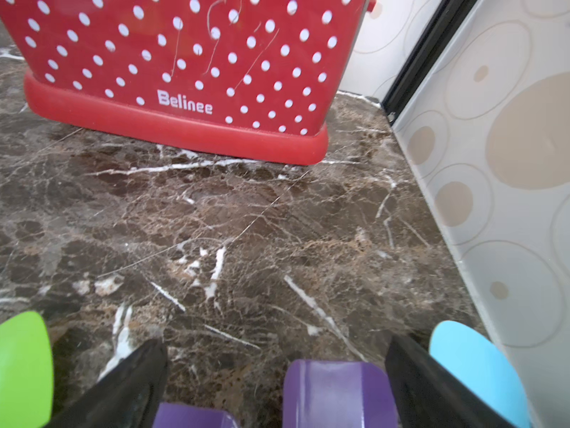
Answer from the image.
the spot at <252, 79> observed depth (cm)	18.3
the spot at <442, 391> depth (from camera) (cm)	6.8
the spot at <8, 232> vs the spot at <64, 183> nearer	spot at <8, 232>
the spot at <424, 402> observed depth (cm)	7.6
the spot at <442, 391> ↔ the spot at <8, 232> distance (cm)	25.4
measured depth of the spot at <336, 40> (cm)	16.9
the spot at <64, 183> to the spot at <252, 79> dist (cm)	17.0
